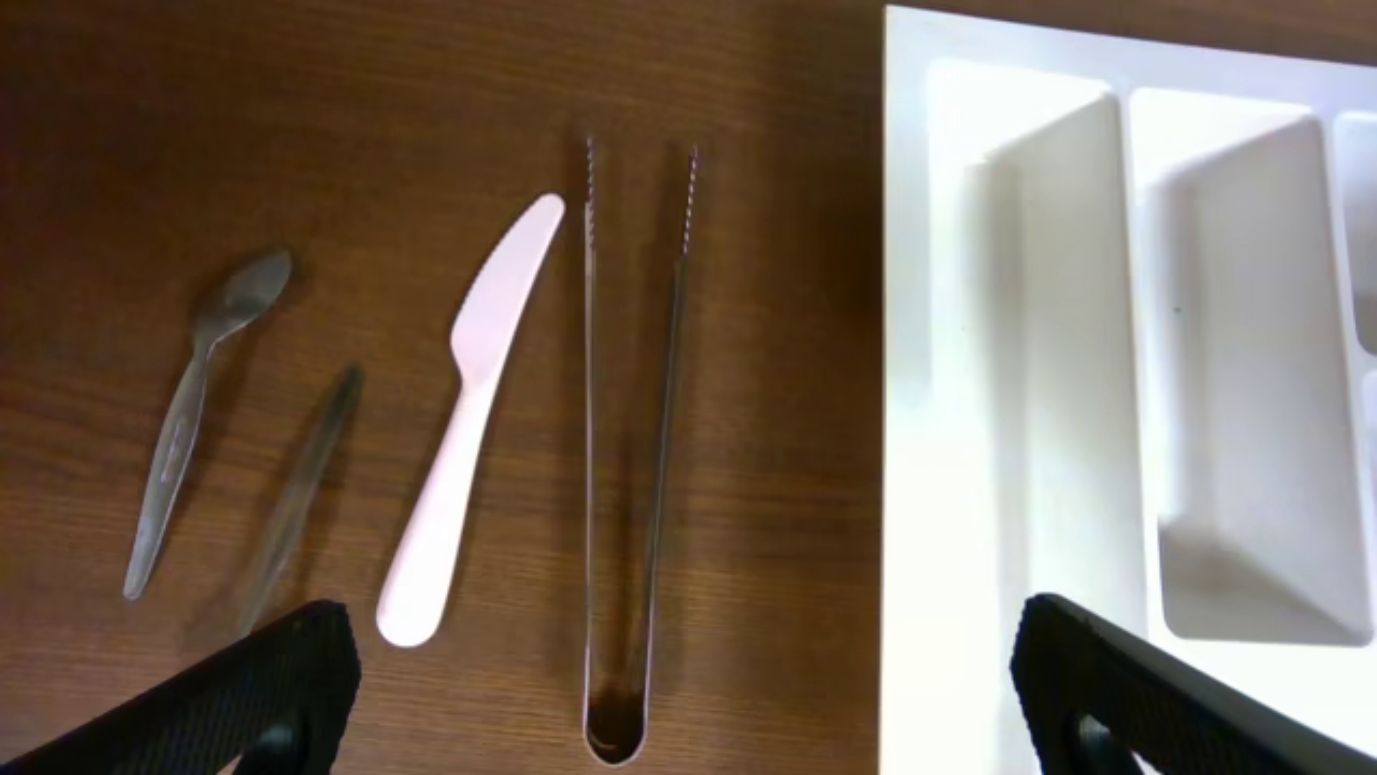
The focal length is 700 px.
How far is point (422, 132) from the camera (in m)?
0.275
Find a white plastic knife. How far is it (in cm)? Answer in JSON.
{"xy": [489, 313], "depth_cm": 26.2}
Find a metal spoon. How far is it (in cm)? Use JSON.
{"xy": [250, 291], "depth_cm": 25.6}
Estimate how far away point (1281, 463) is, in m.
0.263
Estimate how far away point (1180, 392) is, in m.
0.291
